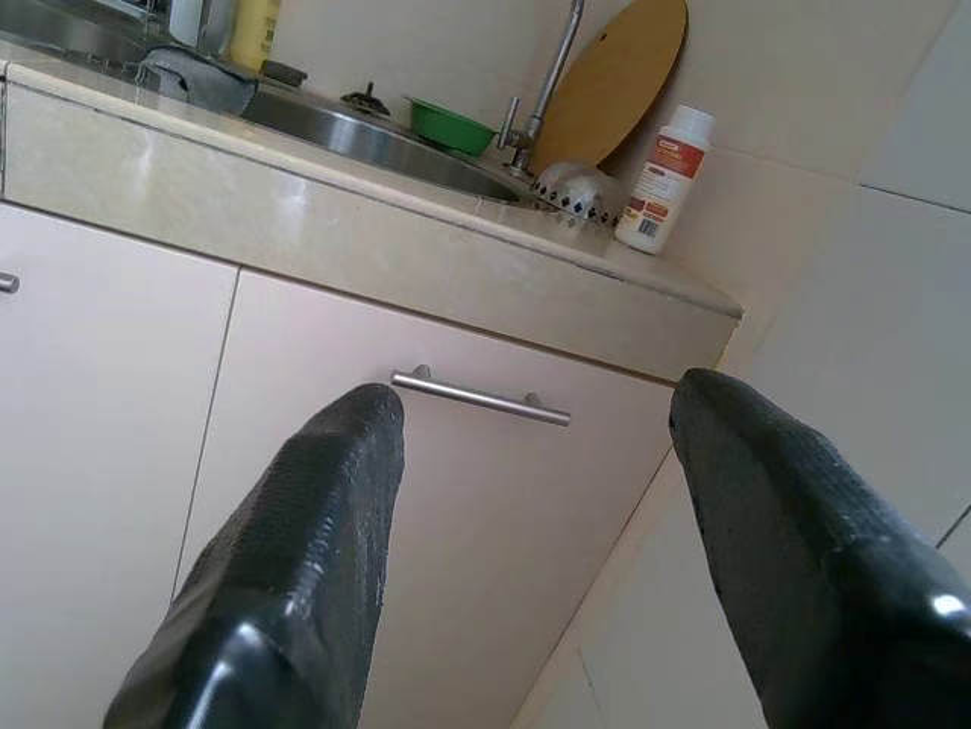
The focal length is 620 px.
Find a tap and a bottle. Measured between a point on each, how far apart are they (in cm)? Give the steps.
Tap: at (510, 137), depth: about 89.6 cm
Bottle: at (683, 143), depth: about 58.9 cm
Difference in the image plane: about 19.1 cm
Depth difference = 89.6 - 58.9 = 30.7 cm
Distance = sqrt(difference in the image plane^2 + depth difference^2) = sqrt(19.1^2 + 30.7^2) = 36.2 cm
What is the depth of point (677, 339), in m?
0.533
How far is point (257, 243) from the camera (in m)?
0.431
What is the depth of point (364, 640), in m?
0.071
